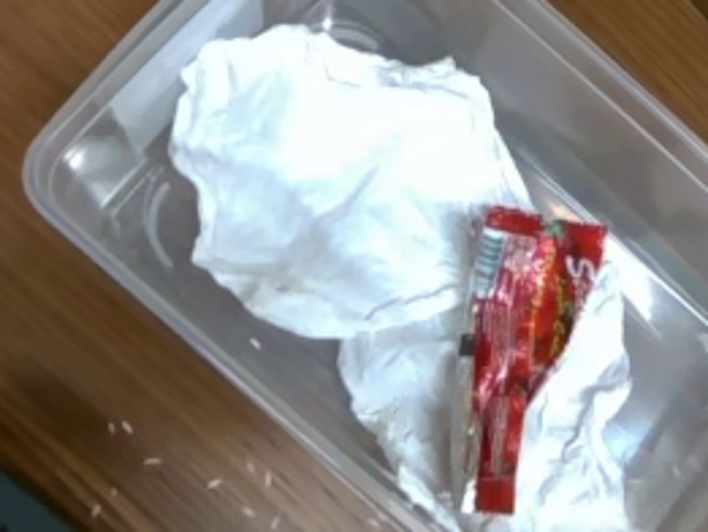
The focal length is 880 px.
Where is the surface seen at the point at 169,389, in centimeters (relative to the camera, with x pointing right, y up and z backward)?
(-8.1, -5.5, -40.7)

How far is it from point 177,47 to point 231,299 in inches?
4.72

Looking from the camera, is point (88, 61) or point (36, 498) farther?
point (88, 61)

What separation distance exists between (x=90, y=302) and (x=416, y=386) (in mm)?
150

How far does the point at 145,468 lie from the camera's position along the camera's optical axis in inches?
15.79

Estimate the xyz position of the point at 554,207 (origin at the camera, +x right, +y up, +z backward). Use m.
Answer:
(0.101, 0.029, -0.431)

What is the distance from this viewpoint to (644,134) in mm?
352

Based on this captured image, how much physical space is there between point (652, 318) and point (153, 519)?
0.26 meters

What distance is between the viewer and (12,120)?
0.42 metres

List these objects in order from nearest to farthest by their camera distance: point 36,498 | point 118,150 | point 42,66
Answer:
point 118,150 → point 36,498 → point 42,66

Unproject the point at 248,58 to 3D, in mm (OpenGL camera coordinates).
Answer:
(-43, 88, -379)

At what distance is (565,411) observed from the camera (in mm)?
396

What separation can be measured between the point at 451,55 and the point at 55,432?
25.0cm

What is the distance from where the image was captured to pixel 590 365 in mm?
399

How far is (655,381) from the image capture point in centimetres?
43.1

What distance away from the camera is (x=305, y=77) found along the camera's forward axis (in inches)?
15.67

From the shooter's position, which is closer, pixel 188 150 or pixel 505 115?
pixel 188 150

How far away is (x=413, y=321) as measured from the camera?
398 mm

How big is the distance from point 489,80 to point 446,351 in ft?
0.44

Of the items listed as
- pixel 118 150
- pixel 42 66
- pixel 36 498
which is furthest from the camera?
pixel 42 66

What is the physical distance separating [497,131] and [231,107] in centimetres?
12.3

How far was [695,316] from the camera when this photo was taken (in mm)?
436
